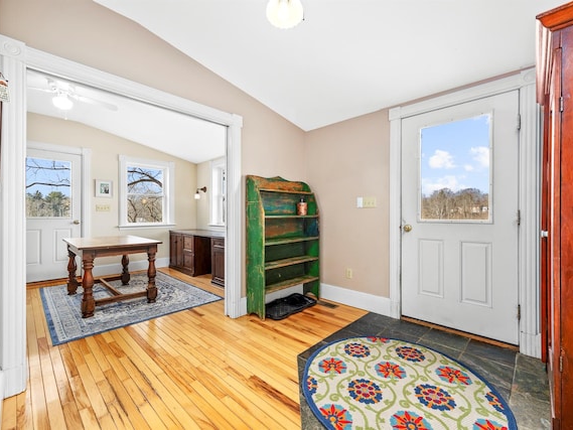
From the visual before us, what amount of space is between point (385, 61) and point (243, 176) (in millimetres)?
1686

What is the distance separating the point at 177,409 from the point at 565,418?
5.71 feet

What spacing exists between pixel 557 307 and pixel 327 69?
7.45ft

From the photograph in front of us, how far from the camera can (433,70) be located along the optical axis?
2182 mm

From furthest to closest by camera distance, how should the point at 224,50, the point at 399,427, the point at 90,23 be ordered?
the point at 224,50 → the point at 90,23 → the point at 399,427

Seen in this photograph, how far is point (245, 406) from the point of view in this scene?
5.03 ft

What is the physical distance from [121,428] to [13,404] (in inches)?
28.9

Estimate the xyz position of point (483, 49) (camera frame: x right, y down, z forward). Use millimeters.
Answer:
(1437, -1200, 1908)

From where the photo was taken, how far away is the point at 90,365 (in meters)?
1.95

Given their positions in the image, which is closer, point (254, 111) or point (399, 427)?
point (399, 427)

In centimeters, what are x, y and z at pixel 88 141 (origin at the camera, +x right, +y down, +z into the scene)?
(-336, -125, 465)

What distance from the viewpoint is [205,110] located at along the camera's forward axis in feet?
8.55

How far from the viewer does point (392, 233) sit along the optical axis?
274 centimetres

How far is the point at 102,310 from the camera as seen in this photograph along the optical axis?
301 cm

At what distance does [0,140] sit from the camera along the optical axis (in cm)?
161

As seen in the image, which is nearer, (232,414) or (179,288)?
(232,414)

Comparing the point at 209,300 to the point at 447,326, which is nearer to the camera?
the point at 447,326

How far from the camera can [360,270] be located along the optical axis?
303 cm

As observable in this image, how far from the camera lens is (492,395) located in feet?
5.15

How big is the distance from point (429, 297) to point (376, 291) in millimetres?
535

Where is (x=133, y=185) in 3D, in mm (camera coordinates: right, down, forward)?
(-2913, -556, 5206)

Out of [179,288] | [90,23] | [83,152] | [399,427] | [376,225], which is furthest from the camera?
[83,152]

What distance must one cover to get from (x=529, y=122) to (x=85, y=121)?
19.0 ft
